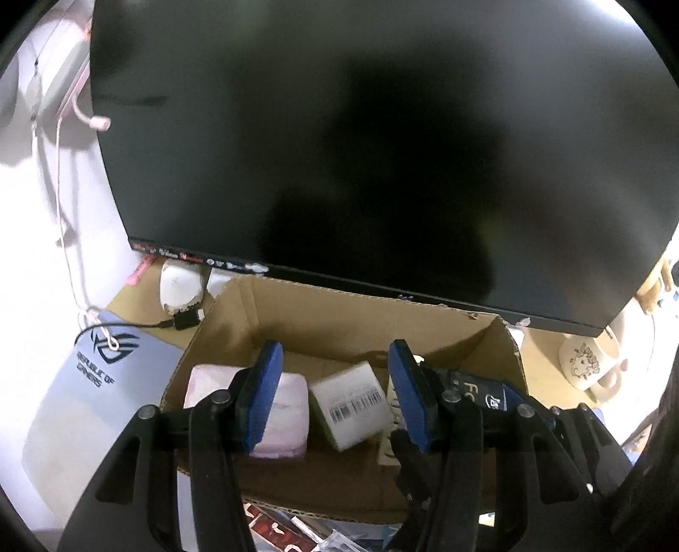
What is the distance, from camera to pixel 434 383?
0.086 m

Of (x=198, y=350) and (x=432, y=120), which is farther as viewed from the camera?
(x=198, y=350)

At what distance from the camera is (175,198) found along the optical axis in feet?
0.609

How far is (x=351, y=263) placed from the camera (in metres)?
0.207

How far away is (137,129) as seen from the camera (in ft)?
0.458

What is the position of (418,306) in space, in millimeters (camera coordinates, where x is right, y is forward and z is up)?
(65, 198, -22)

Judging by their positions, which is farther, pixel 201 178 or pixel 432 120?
pixel 201 178

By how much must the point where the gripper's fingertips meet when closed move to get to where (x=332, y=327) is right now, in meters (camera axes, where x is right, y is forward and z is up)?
(-0.003, 0.098, -0.008)

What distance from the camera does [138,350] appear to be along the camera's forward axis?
0.239m

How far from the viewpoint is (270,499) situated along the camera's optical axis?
0.502 feet

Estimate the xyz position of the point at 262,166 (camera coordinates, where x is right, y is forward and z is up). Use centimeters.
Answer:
(-4.8, 15.8, 7.5)

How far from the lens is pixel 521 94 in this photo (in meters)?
0.093

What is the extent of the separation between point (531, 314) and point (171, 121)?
1.175 ft

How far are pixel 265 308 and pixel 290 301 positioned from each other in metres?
0.030

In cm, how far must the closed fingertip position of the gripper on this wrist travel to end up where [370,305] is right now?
7.9

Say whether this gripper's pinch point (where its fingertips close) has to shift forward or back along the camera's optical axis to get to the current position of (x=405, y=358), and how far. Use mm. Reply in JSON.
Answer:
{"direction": "back", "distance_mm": 29}

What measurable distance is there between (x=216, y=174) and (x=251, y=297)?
10.6 cm

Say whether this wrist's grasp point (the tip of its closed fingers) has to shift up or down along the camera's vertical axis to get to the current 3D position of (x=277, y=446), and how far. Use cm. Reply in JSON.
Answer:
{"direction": "down", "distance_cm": 4.9}

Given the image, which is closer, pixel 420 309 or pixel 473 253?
pixel 473 253

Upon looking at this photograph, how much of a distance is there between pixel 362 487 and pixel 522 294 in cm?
22.1

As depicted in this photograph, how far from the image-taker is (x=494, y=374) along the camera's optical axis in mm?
185

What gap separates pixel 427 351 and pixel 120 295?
421 millimetres

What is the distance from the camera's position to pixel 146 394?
0.203 m

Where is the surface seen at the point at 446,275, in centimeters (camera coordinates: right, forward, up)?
(8.9, 19.8, 0.3)

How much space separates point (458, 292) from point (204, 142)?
0.232 m
